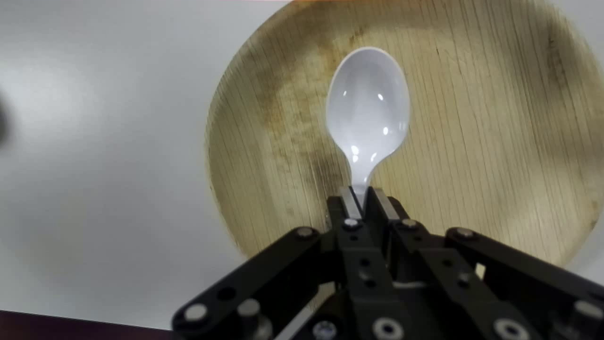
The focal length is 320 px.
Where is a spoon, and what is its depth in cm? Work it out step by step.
Pixel: (368, 96)
Edge pixels: (328, 129), (408, 126)
Apparent size = √((408 − 328)² + (129 − 126)²) = 80 px
Real size ≈ 4.1 cm
Depth = focal length × real size ÷ apparent size = 320 × 4.1 ÷ 80 = 16.4 cm
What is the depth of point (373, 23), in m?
0.191
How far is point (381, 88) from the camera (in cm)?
16.2
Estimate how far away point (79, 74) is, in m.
0.264
